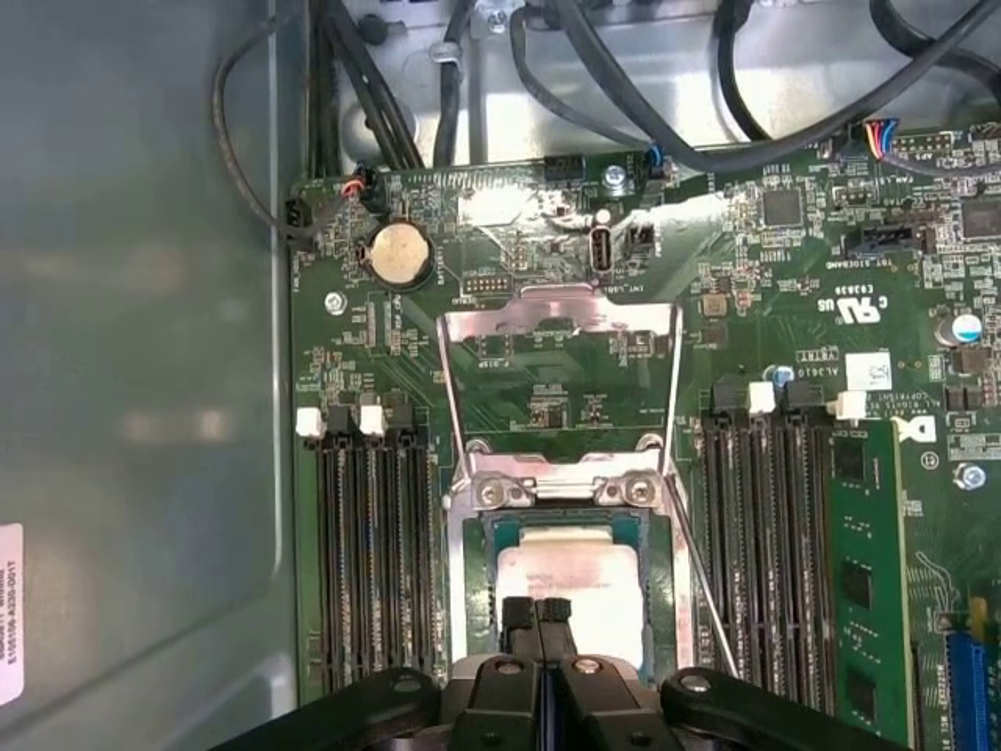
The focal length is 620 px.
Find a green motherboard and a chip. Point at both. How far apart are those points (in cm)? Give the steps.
Green motherboard: at (779, 348), depth ≈ 19.2 cm
Chip: at (981, 215), depth ≈ 18.6 cm
Difference across the image ≈ 7.2 cm
Depth difference = 19.2 − 18.6 = 0.6 cm
Distance = √(difference across the image² + depth difference²) = √(7.2² + 0.6²) = 7.2 cm
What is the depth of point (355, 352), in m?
0.208
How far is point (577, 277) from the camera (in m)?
0.201
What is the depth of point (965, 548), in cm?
18.3
